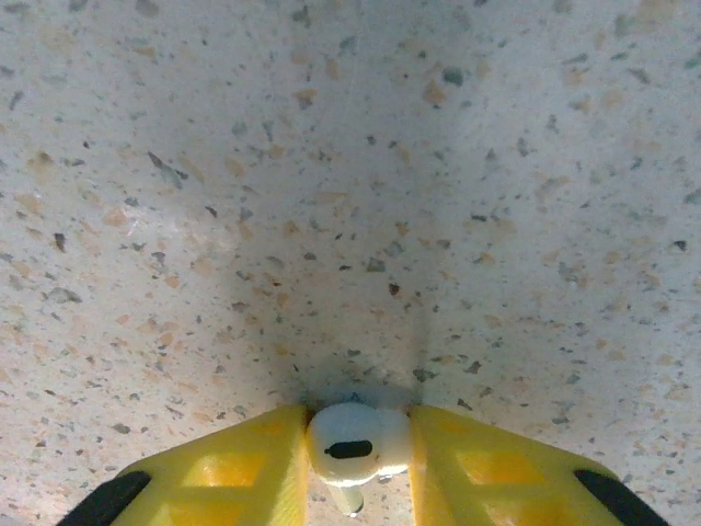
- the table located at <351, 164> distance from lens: 66 millimeters.
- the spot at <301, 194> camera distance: 68 millimeters.
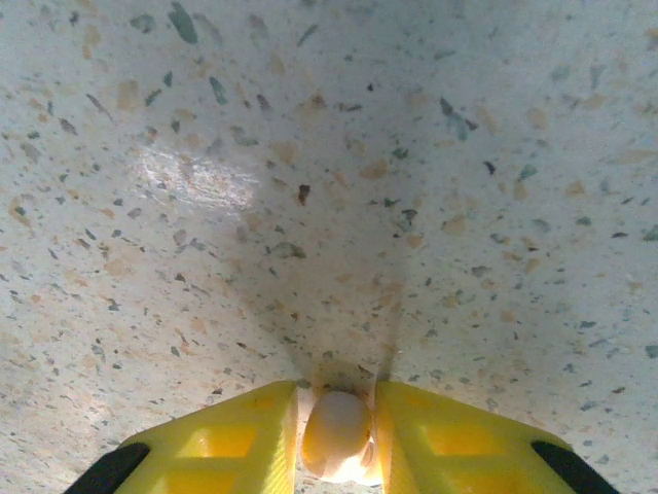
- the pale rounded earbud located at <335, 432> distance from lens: 85 millimeters.
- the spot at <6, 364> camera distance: 106 millimeters.
